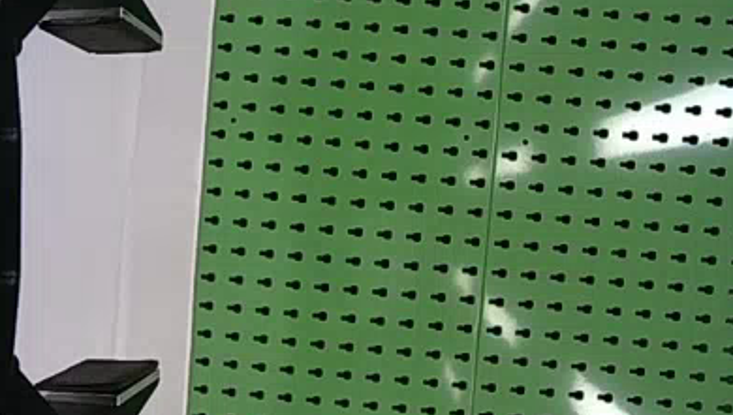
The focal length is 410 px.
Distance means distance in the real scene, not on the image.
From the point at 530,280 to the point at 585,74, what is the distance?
0.360m

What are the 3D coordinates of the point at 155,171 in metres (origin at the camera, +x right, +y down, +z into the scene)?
(-0.293, -0.050, 0.555)

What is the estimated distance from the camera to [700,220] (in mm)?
680

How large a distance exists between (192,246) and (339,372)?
0.332 meters

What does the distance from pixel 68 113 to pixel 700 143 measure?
2.947 feet

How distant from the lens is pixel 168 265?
2.000 ft

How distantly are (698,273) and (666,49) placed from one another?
14.99 inches

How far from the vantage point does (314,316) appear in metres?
0.701

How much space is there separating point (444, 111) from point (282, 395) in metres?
0.564

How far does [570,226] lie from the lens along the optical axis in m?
0.688

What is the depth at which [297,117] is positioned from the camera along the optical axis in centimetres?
69.0

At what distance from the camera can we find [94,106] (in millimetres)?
420

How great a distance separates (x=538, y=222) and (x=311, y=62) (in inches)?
18.56

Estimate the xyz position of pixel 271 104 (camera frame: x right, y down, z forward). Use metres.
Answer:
(-0.163, -0.177, 0.690)

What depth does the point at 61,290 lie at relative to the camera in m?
0.396

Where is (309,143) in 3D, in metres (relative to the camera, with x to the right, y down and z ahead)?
(-0.099, -0.110, 0.695)

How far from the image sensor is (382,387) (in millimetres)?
701

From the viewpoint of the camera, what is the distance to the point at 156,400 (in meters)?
0.679
